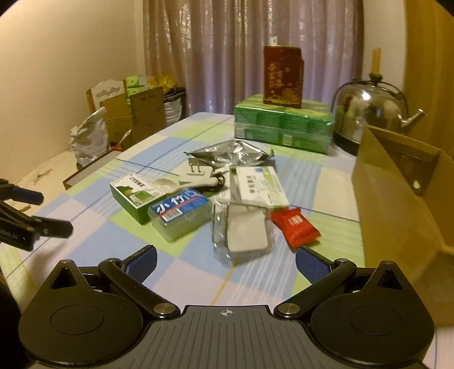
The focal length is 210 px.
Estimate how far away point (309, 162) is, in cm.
46.2
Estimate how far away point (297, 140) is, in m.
0.510
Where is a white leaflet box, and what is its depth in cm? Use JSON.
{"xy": [257, 184], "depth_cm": 35.0}
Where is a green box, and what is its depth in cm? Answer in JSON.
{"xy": [135, 196], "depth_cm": 31.5}
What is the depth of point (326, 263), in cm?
8.9
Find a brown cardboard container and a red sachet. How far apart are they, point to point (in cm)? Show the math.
Brown cardboard container: at (406, 199), depth ≈ 16.0 cm
Red sachet: at (295, 228), depth ≈ 27.5 cm
Difference in the image plane ≈ 9.8 cm
Depth difference = 27.5 - 16.0 = 11.5 cm
Total distance = √(difference in the image plane² + depth difference²) = √(9.8² + 11.5²) = 15.1 cm
